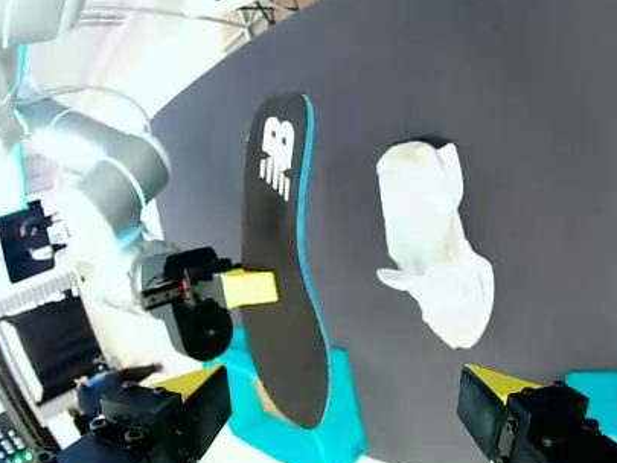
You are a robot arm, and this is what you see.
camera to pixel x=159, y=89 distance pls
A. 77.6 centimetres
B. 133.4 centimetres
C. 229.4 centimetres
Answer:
C. 229.4 centimetres
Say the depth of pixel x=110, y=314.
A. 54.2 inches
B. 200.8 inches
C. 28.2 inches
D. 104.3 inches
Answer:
B. 200.8 inches
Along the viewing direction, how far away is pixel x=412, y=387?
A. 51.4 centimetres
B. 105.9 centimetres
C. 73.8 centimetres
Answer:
A. 51.4 centimetres
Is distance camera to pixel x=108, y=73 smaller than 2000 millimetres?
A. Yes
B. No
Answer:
B. No
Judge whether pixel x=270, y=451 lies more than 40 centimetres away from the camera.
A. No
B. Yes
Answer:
B. Yes
